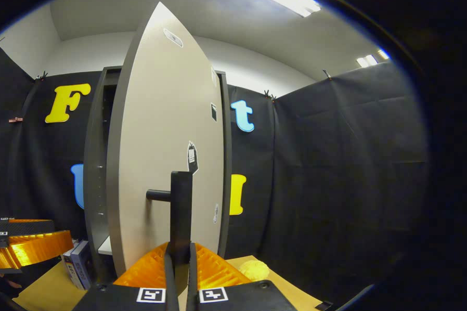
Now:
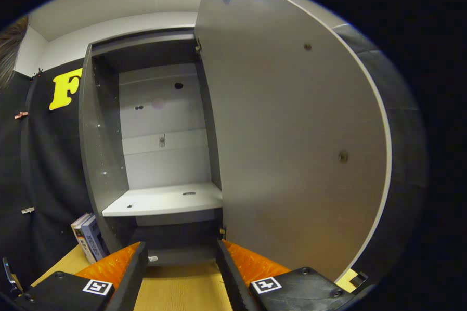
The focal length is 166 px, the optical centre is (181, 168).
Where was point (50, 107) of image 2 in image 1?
[46, 119]
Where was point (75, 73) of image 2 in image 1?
[79, 87]
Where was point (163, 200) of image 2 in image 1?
hidden
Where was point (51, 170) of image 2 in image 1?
[38, 187]
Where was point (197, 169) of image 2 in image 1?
hidden
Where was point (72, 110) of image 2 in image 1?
[68, 129]
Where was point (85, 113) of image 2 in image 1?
[90, 155]
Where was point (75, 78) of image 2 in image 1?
[77, 94]
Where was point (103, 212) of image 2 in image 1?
[99, 249]
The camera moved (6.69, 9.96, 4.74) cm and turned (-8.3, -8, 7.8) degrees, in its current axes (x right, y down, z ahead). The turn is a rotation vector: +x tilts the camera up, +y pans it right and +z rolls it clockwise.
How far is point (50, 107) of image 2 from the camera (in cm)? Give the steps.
Same point in image 1: (46, 119)
Lens distortion: too large to triangulate
Estimated depth ≈ 75.7 cm
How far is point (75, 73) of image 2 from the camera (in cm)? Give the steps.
Same point in image 1: (79, 87)
Lens distortion: too large to triangulate
Estimated depth ≈ 76.7 cm
